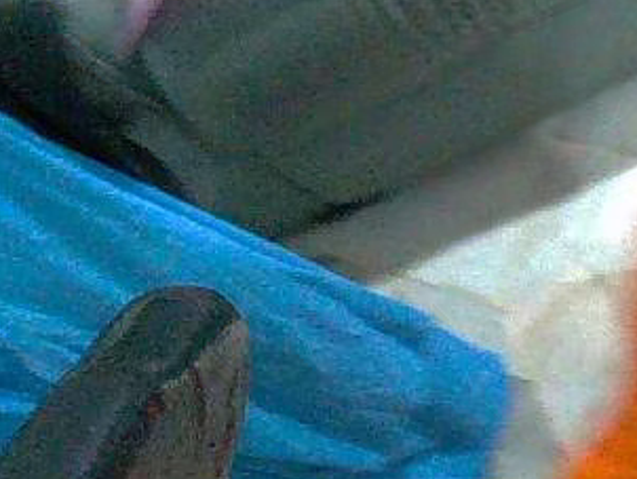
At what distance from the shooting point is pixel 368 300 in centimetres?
64.3

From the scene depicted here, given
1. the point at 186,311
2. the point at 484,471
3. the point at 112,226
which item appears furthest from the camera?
the point at 484,471

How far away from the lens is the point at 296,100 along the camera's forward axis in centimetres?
87.6

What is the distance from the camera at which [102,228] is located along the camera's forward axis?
49.7 cm

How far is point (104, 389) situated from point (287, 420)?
1.932ft

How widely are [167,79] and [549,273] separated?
454 millimetres

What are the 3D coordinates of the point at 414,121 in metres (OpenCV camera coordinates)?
(0.104, -0.126, 0.927)

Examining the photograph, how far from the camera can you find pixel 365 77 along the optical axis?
857 mm

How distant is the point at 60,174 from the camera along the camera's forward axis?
1.569 ft

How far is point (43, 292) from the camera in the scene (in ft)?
1.64

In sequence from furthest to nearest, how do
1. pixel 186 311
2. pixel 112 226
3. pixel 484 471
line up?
pixel 484 471, pixel 112 226, pixel 186 311

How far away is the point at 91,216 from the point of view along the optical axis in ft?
1.61

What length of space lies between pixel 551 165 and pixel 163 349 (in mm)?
995

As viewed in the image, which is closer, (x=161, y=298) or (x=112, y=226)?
(x=161, y=298)

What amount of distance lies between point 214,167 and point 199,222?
1.538ft

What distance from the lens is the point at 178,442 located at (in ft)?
0.26

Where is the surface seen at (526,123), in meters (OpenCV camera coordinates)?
(0.239, -0.133, 0.972)

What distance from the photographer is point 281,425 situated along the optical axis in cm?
64.9

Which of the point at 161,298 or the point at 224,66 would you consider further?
the point at 224,66

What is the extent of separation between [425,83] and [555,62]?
14.2 cm

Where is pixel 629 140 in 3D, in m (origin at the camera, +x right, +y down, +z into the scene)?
(0.365, -0.118, 0.976)
